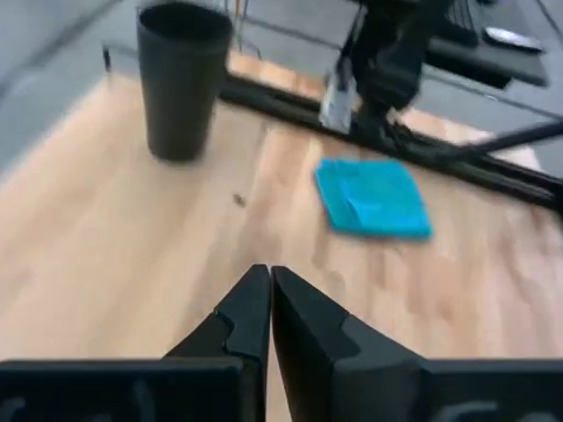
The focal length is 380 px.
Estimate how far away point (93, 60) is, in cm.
220.8
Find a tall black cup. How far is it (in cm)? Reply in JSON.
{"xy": [183, 75], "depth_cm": 29.1}
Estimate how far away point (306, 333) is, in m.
0.07
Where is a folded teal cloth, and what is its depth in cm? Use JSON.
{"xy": [373, 198], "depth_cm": 58.7}
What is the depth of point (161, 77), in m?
0.29
